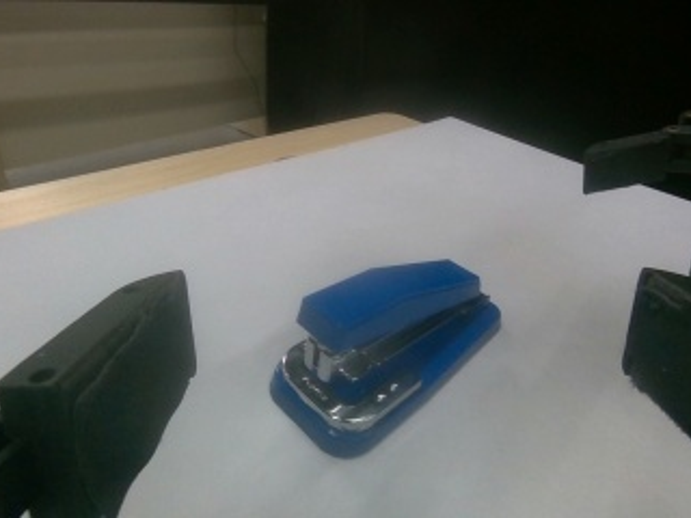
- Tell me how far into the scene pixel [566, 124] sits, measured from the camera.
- 76.0 centimetres.
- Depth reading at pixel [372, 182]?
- 42.3 centimetres.
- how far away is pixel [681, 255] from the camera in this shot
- 36.9 centimetres.
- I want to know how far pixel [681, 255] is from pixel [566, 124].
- 45.8 centimetres.
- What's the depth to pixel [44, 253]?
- 28.7 centimetres.
